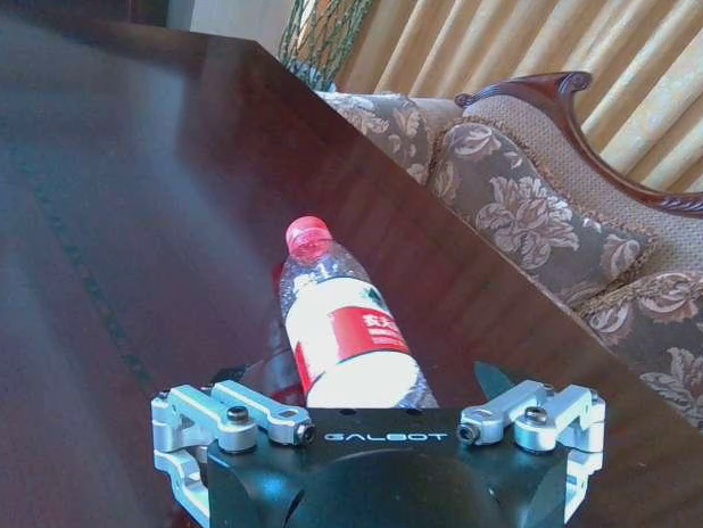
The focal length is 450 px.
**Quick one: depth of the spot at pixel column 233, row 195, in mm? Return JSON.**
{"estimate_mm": 378}

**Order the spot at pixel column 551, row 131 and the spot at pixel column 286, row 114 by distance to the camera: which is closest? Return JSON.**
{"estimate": "spot at pixel column 286, row 114"}

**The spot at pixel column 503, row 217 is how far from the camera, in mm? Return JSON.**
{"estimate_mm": 1346}

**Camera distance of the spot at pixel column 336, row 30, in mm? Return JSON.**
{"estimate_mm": 2000}

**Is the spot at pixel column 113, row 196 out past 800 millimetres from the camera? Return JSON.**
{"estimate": false}

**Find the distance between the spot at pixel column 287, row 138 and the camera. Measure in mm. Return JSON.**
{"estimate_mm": 489}

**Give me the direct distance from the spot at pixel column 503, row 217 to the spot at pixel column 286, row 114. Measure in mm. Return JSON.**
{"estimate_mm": 976}

